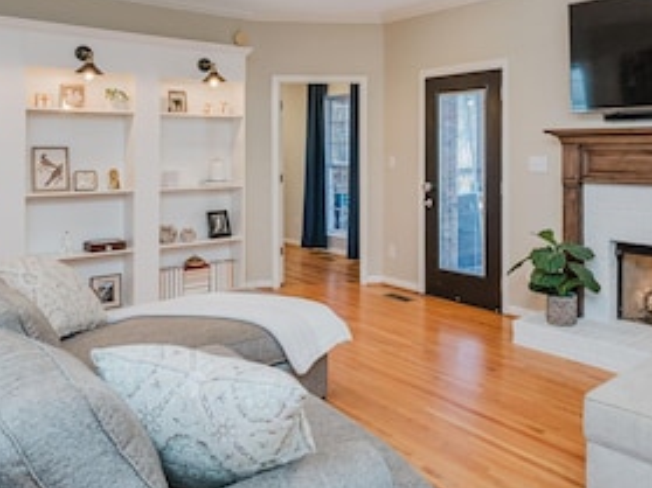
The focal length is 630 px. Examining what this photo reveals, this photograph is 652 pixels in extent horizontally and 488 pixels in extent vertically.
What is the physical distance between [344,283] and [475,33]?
9.06 feet

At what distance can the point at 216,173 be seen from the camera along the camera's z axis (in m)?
5.81

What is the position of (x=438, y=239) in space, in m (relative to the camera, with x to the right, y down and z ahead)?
(1.05, -0.06, 5.71)

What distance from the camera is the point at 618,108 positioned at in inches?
154

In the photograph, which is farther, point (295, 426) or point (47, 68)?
point (47, 68)

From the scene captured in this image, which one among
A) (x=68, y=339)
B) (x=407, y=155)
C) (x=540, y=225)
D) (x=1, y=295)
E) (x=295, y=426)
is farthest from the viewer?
(x=407, y=155)

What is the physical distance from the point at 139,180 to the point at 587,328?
351cm

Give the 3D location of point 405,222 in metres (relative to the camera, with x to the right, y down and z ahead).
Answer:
(0.79, -0.23, 6.06)

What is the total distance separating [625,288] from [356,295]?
246 cm

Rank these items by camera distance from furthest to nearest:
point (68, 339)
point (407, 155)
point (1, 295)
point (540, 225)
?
1. point (407, 155)
2. point (540, 225)
3. point (68, 339)
4. point (1, 295)

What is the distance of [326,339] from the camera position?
331cm

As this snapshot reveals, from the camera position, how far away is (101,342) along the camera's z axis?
2.94 meters

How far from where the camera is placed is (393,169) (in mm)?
6124

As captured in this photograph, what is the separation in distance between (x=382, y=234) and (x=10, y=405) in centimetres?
518

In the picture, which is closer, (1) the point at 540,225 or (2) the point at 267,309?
(2) the point at 267,309

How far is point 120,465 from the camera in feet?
4.38

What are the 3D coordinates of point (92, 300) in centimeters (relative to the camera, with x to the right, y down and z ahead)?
(-108, 24, 327)

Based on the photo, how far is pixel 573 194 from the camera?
4296 mm

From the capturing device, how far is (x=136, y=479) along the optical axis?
136 cm

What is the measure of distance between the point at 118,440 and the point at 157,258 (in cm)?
415

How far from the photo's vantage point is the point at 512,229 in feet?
16.4

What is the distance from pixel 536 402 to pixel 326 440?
2.01 meters

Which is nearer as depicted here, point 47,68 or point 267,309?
point 267,309
